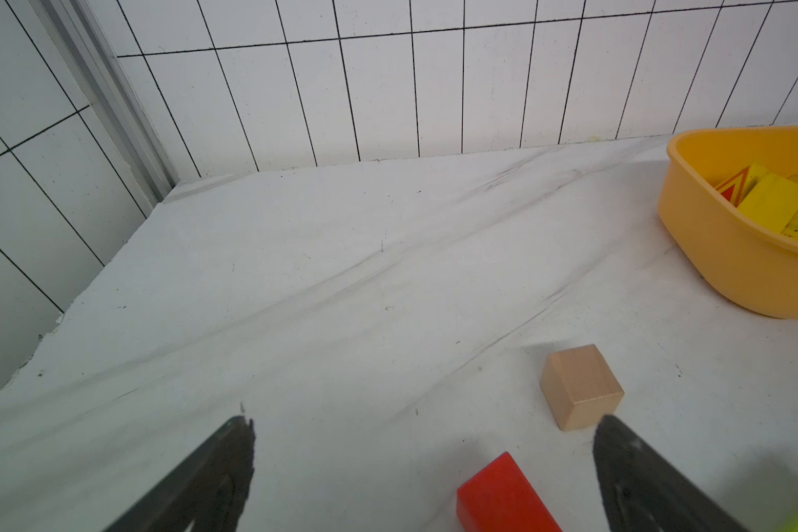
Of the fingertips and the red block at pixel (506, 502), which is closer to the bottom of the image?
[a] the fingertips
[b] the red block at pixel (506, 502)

b

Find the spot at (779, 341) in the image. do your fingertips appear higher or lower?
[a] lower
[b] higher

a

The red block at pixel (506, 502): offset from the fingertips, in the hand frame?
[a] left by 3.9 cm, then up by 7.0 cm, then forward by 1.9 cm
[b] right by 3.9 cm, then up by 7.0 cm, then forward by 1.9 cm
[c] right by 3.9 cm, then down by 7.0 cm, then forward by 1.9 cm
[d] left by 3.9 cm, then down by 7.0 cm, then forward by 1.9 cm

c

